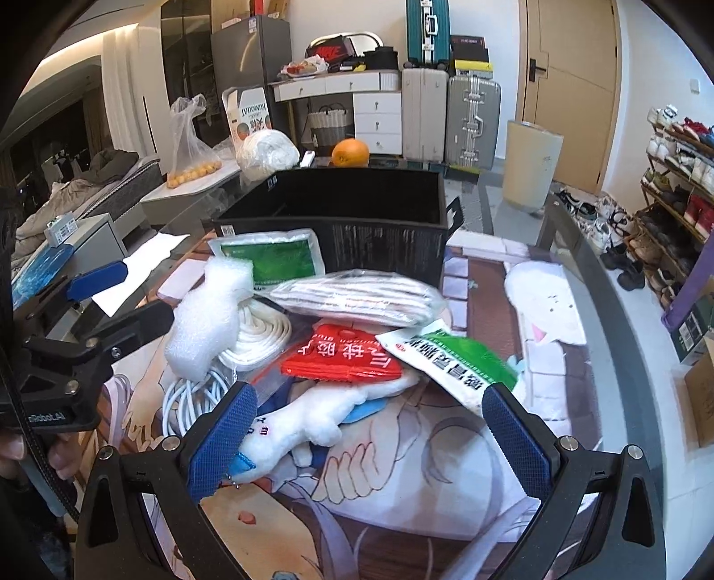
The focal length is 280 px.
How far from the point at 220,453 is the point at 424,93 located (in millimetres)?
1964

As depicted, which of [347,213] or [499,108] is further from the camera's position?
[499,108]

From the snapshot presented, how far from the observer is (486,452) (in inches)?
5.21

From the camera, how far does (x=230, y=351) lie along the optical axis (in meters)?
0.152

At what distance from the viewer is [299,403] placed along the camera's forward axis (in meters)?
0.130

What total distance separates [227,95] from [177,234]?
97.0 cm

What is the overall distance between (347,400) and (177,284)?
244mm

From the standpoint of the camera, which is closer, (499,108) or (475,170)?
(475,170)

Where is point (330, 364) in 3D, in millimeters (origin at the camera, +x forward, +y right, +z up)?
(140, -21, -29)

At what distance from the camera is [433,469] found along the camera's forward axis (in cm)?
12.9

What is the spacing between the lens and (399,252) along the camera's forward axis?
6.87 inches

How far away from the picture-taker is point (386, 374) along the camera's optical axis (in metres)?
0.138

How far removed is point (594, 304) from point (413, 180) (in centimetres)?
22.3

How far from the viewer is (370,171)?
0.245m

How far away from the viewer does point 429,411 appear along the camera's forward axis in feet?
0.504

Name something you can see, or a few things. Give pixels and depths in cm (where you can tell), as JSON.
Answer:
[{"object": "white cable coil", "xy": [183, 401]}, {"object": "red packet", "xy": [341, 354], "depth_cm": 14.4}, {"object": "open black box", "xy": [338, 209], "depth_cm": 27.8}, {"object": "white plush toy", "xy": [321, 412], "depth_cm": 12.7}]

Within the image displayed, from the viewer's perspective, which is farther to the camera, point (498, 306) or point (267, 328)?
point (498, 306)

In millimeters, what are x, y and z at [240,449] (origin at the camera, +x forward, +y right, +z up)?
(106, -61, -66)
